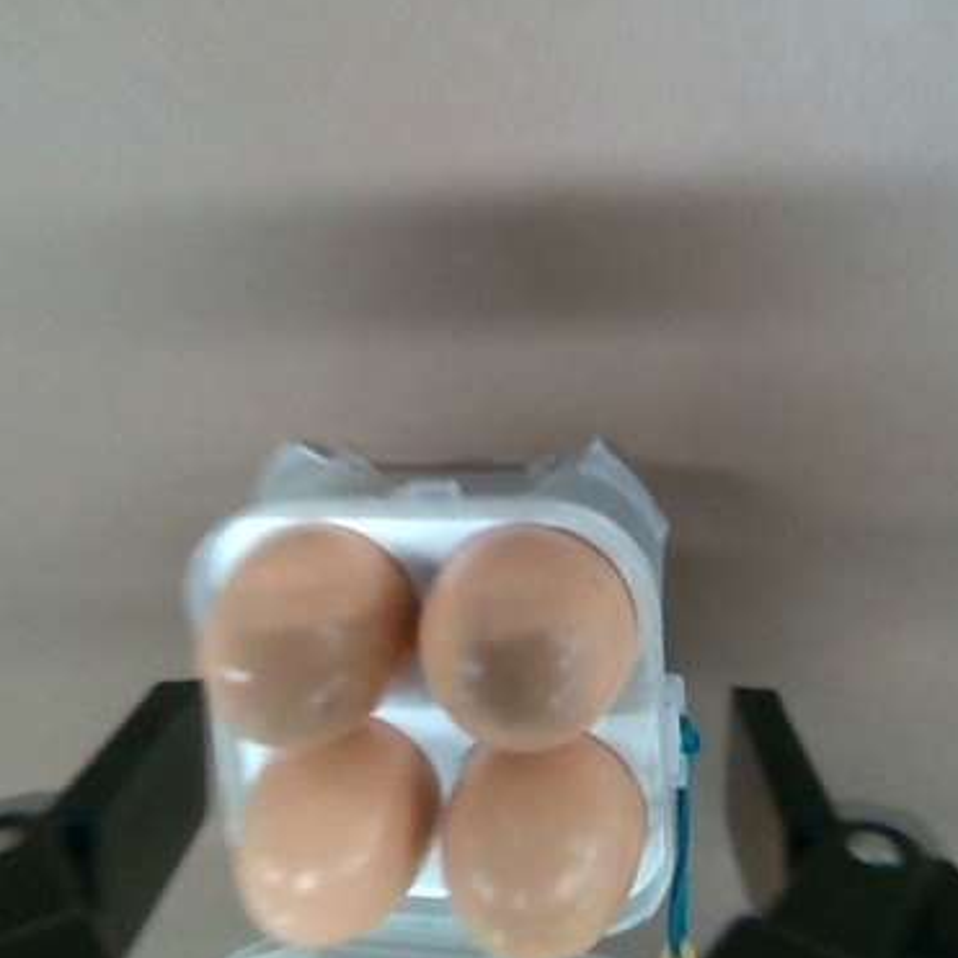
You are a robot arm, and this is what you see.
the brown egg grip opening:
1.6 inches
